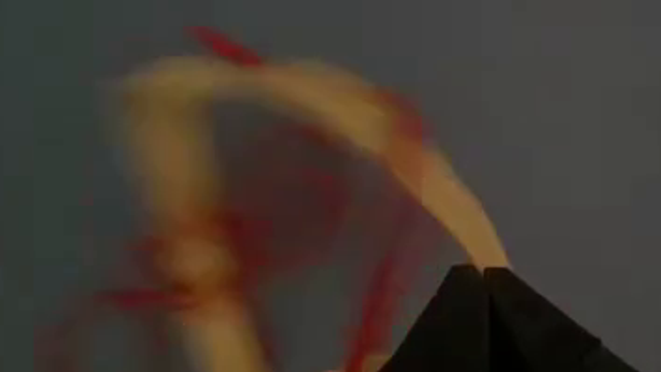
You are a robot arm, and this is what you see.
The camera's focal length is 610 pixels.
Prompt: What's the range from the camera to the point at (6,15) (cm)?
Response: 20 centimetres

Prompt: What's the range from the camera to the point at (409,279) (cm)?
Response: 21 centimetres

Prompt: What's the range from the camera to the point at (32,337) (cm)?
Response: 21 centimetres

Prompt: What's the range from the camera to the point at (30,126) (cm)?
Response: 21 centimetres

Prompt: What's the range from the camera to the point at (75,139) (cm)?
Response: 21 centimetres

